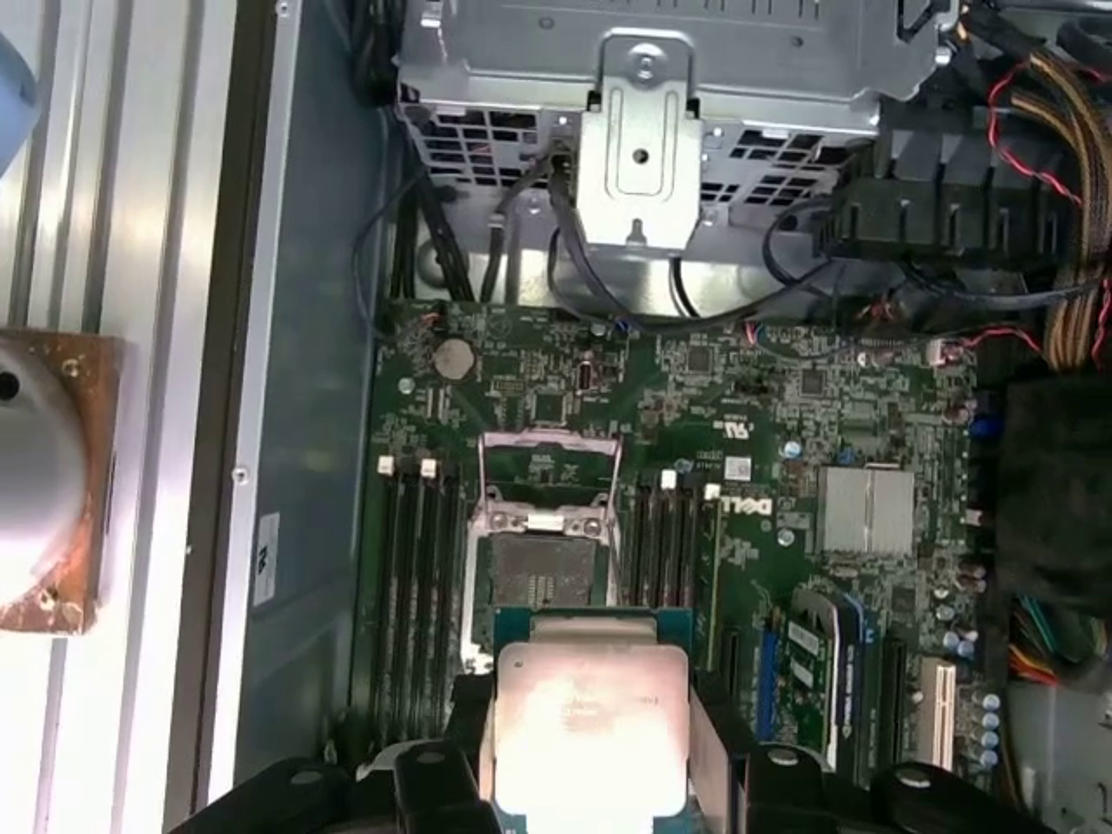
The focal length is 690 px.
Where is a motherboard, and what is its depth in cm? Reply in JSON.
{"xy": [754, 476], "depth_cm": 34.5}
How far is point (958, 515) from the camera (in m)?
0.345
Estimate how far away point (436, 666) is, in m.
0.338
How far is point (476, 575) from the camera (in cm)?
34.1
